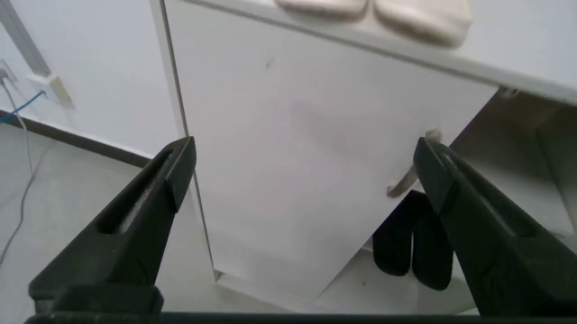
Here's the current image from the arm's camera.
Estimate the camera's range to the surface at (370, 22). Give it in inches. A rough figure will do.
8
Estimate the camera's range to the surface at (31, 104). Give it in inches. A rough figure will do.
40
Estimate the camera's range to the surface at (179, 247). Give it in inches. A rough figure will do.
38
Estimate the camera's range to the surface at (343, 101). Give it in inches. A rough figure will do.
10
Estimate the camera's range to the surface at (195, 273). Give it in inches. A rough figure will do.
36
Estimate the camera's range to the surface at (520, 173). Give it in inches. A rough figure will do.
18
Report the point-to-point distance between the surface at (195, 273) and the surface at (396, 21). Give it in inches. A rough figure will do.
36
